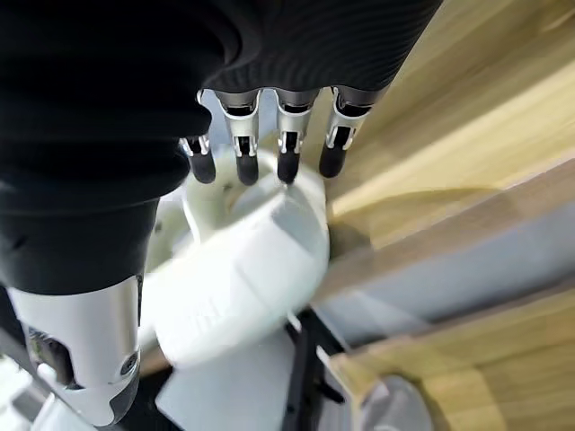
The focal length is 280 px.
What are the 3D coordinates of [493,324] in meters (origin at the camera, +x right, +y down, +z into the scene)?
(0.314, 0.136, 0.405)

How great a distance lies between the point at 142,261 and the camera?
7.4 centimetres

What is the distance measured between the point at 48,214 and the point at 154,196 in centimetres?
1.9

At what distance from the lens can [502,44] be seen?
0.224m

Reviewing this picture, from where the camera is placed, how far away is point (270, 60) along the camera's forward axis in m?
0.070

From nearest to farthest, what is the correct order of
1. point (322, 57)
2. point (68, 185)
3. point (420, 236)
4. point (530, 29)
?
1. point (68, 185)
2. point (322, 57)
3. point (420, 236)
4. point (530, 29)

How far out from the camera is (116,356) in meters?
0.077

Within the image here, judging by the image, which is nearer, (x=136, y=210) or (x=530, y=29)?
(x=136, y=210)

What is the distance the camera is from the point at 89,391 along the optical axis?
0.078 meters

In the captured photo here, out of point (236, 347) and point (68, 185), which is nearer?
point (68, 185)

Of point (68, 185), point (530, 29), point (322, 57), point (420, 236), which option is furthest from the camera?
point (530, 29)

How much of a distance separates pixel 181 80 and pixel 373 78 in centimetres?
5.5

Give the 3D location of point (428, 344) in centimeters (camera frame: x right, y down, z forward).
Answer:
(24.6, 18.4, 45.5)

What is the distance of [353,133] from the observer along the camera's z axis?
13.8 cm

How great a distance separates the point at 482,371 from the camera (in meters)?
0.424

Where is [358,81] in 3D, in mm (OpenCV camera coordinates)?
(24, -43, 82)

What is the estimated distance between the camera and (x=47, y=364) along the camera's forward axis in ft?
0.230

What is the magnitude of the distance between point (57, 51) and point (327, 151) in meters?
0.124

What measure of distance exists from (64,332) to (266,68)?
8.1 centimetres

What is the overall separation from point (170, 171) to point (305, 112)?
90mm

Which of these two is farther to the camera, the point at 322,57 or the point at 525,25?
the point at 525,25

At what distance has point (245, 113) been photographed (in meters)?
0.129

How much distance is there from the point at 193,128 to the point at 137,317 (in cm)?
5.5
